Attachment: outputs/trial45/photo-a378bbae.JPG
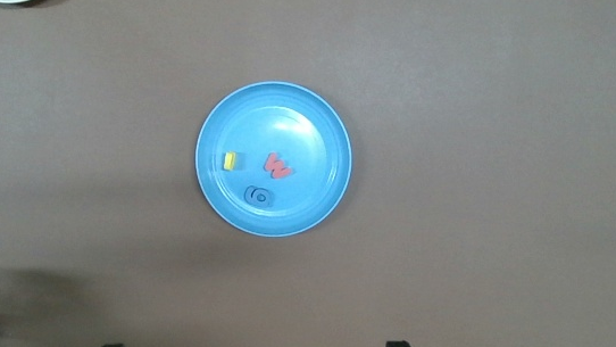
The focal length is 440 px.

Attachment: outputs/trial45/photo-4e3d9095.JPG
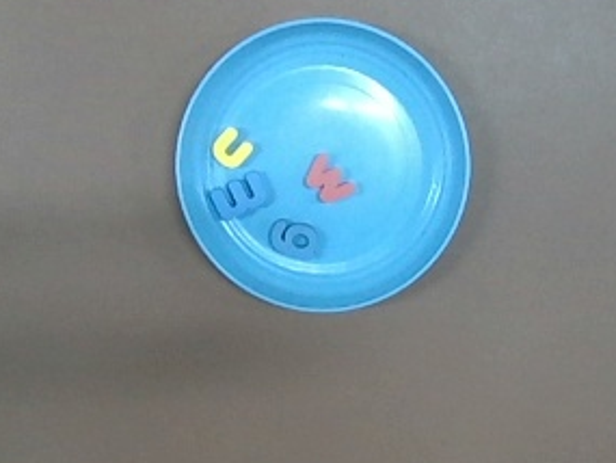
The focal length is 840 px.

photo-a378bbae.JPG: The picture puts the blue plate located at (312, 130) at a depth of 56.7 cm.
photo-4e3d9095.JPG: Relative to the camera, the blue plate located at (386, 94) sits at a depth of 56.7 cm.
